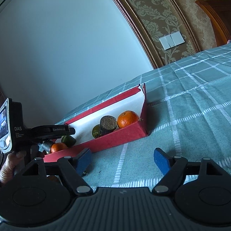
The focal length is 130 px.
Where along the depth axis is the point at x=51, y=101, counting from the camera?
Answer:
99.8 cm
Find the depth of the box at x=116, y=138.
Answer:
23.6 cm
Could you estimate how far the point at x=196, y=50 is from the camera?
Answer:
75.3 cm
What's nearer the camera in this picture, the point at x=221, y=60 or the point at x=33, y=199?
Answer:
the point at x=33, y=199
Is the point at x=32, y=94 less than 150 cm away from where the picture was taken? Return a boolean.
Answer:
true
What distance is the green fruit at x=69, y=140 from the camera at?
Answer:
34.7 cm
